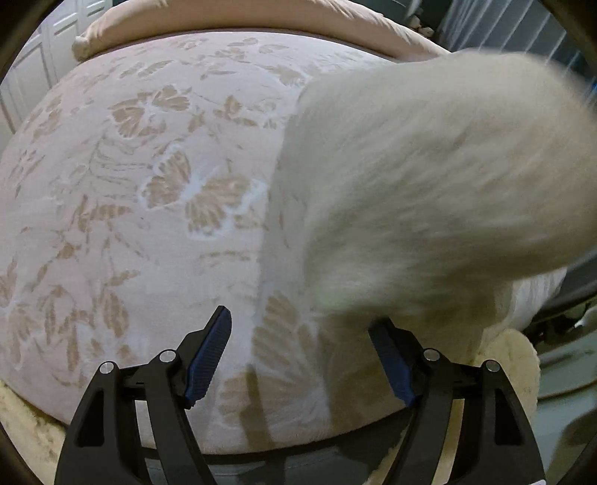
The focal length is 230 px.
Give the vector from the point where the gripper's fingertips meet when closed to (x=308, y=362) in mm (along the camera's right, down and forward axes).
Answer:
(6, 43, 17)

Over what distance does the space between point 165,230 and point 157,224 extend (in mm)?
10

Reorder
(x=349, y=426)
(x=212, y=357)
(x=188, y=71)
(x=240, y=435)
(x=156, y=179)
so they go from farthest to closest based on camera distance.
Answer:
(x=188, y=71), (x=156, y=179), (x=349, y=426), (x=240, y=435), (x=212, y=357)

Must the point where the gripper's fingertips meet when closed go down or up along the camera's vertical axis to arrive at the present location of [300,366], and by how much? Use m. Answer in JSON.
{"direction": "down", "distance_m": 0.045}

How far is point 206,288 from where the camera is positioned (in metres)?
0.151

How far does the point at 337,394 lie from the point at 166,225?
18.4cm

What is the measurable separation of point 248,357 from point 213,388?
0.034 m

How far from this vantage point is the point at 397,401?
15.6cm

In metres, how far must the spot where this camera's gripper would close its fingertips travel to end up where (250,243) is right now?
0.069

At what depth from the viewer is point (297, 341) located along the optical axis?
15.2 centimetres

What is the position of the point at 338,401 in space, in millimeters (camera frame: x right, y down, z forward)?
(29, 113, 144)

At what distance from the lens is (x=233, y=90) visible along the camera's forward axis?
255mm

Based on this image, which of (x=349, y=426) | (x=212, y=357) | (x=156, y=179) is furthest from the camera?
(x=156, y=179)

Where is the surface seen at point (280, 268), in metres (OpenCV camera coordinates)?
(-0.015, 0.013, 0.170)

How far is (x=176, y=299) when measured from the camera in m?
0.142

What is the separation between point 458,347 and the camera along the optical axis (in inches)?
7.02

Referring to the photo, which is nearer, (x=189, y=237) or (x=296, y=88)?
(x=189, y=237)

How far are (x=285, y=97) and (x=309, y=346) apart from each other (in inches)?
11.94

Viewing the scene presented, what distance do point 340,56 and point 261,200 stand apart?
0.509 metres

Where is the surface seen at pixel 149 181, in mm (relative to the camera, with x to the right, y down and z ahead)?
(-139, -64, 173)

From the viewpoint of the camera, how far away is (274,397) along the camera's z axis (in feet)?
0.438

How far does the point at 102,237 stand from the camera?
14.1 cm

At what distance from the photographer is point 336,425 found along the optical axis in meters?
0.139

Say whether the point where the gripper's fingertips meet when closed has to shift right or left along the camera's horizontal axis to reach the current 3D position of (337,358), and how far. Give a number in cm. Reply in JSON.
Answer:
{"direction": "right", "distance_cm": 2.7}

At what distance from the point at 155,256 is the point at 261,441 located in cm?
15.6

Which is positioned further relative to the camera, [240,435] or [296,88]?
[296,88]
